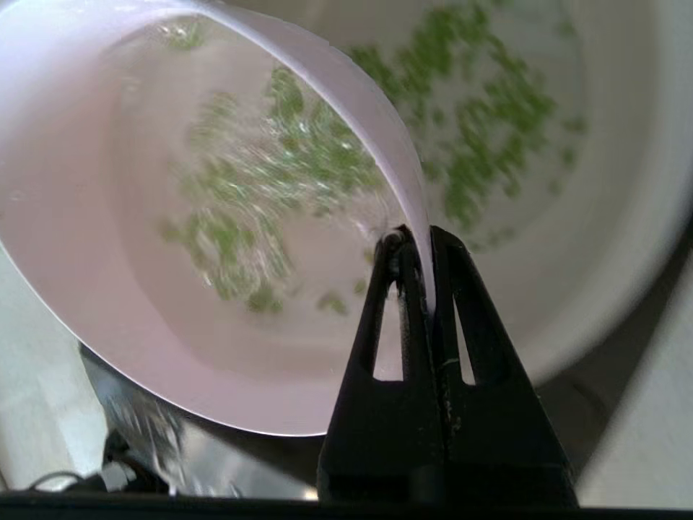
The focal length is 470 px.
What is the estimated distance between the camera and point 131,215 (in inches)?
8.08

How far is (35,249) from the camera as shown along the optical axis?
18.6 cm

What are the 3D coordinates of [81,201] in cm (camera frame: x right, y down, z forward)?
(-10.7, -2.4, 19.5)

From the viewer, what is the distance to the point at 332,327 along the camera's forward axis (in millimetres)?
202

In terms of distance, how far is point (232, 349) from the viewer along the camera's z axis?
8.33 inches

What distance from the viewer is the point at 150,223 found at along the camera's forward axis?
207 mm

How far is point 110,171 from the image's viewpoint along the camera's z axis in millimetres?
197

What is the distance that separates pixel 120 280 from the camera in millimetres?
206

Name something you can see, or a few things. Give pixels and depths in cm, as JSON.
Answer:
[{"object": "pale pink bowl", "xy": [94, 237], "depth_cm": 20.0}]

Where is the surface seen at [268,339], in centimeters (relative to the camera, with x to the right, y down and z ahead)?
(-3.5, 3.5, 21.1)

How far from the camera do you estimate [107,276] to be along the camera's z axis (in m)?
0.20
